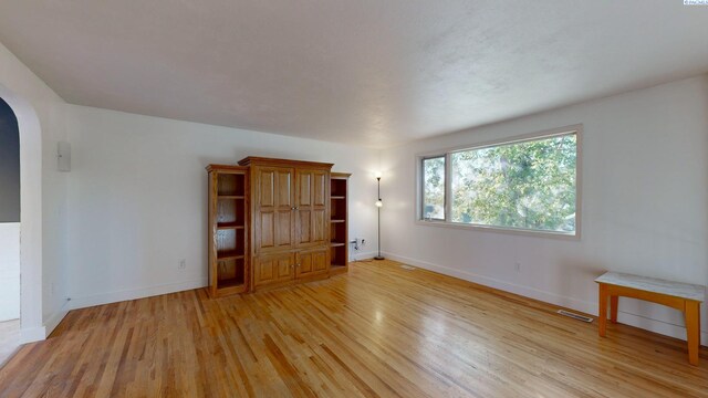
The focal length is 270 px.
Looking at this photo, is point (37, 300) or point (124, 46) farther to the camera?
point (37, 300)

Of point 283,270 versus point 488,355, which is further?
point 283,270

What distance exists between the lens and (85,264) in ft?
10.7

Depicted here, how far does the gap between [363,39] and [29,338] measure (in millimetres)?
3905

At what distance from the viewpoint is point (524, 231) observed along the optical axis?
12.0 feet

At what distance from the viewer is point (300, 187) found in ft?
13.9

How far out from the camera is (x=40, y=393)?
1.85m

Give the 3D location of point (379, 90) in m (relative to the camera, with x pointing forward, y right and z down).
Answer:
(2.75, 0.26, -1.11)

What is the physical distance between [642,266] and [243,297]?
454 cm

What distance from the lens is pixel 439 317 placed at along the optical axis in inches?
118

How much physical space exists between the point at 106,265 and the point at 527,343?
4.79 m

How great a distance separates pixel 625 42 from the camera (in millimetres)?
1902

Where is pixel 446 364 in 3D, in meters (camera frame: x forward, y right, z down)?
(2.18, 0.74, 1.33)

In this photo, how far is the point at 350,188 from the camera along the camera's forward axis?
557 centimetres

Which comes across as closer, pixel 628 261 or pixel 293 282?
pixel 628 261

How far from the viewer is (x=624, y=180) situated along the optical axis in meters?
2.88

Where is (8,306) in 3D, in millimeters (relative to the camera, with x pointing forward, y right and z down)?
(3240, -4141, 1292)

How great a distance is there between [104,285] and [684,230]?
632cm

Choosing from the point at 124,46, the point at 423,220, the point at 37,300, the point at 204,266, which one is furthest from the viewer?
the point at 423,220

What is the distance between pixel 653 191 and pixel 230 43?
13.4 ft

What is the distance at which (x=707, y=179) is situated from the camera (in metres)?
2.45

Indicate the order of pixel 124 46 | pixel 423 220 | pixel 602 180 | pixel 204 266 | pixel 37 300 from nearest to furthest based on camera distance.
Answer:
pixel 124 46
pixel 37 300
pixel 602 180
pixel 204 266
pixel 423 220

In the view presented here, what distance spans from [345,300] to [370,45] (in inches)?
114
